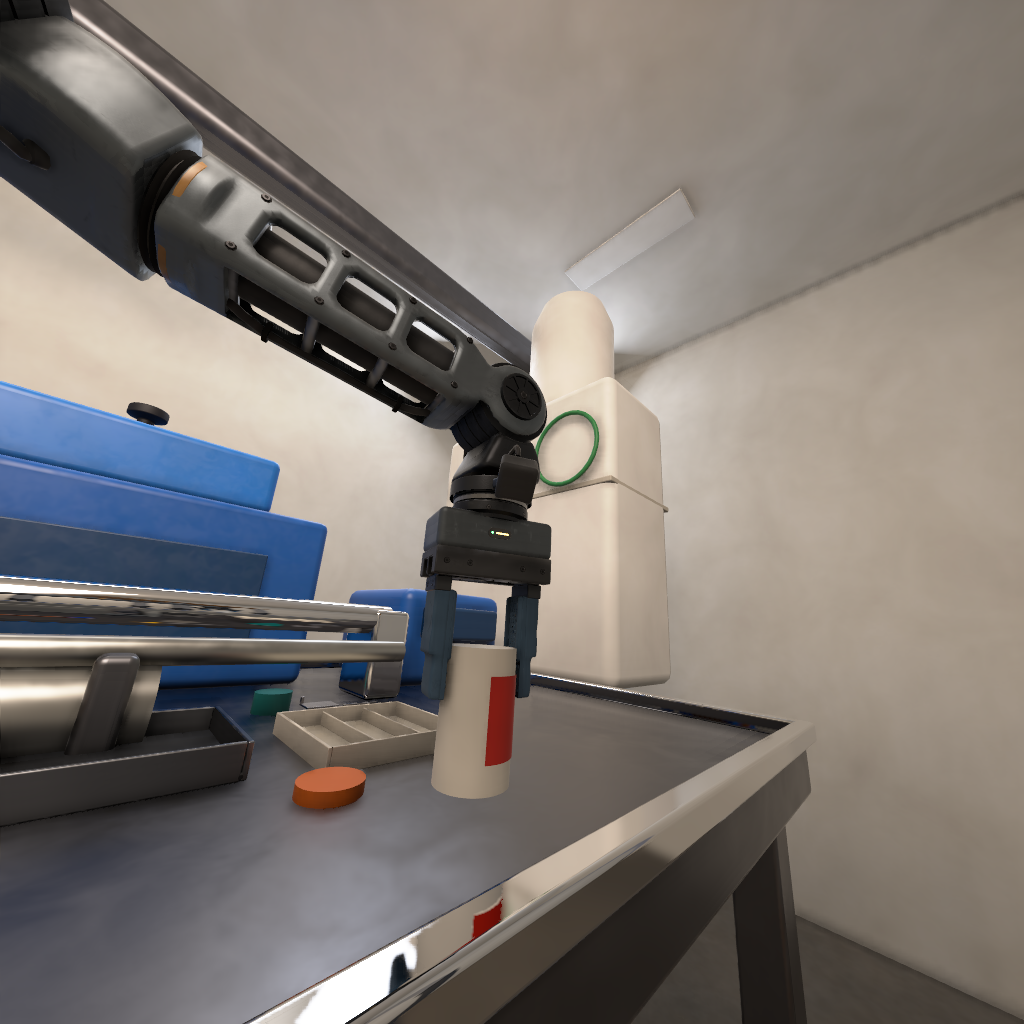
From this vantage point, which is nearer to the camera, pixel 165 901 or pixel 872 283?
pixel 165 901

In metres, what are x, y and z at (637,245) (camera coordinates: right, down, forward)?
(0.595, -1.264, 1.851)

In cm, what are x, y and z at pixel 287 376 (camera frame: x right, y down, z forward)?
(-124.6, -75.2, 216.6)

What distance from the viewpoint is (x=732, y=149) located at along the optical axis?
1472 millimetres

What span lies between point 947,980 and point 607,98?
122.49 inches

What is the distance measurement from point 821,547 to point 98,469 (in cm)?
238.6

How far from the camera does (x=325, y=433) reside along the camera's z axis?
2.268 metres

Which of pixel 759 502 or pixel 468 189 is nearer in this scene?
pixel 468 189

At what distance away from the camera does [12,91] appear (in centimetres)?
17.4

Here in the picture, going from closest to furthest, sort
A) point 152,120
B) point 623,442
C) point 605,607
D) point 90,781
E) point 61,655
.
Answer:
point 152,120
point 90,781
point 61,655
point 605,607
point 623,442

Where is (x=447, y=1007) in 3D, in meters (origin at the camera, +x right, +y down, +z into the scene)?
(-0.024, 0.188, 0.148)

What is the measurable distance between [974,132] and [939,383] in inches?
33.50

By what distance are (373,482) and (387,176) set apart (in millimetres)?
1500

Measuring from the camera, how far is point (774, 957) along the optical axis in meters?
0.556

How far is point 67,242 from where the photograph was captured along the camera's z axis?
5.331 ft

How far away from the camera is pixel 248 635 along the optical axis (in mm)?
810

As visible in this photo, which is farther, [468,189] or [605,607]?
[468,189]

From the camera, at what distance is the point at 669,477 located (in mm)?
2320

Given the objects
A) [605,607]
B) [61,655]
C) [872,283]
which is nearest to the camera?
[61,655]

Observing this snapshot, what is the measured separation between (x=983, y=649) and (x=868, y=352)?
1.279 meters

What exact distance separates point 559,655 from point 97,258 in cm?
251.3

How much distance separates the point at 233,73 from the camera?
4.444 feet

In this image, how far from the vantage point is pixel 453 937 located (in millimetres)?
165
